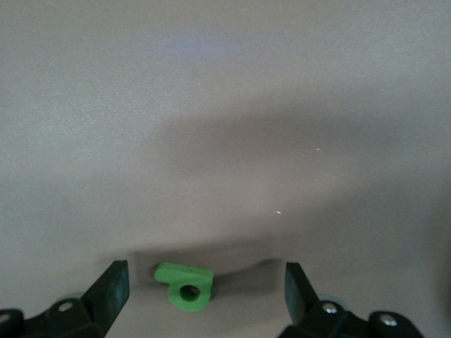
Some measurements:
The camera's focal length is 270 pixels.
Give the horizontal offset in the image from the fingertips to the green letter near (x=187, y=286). Looks like 1.2 cm left.
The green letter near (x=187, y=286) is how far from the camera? 15.7 cm or so.
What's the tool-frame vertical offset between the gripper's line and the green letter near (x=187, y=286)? 0.6 cm down relative to the gripper axis.
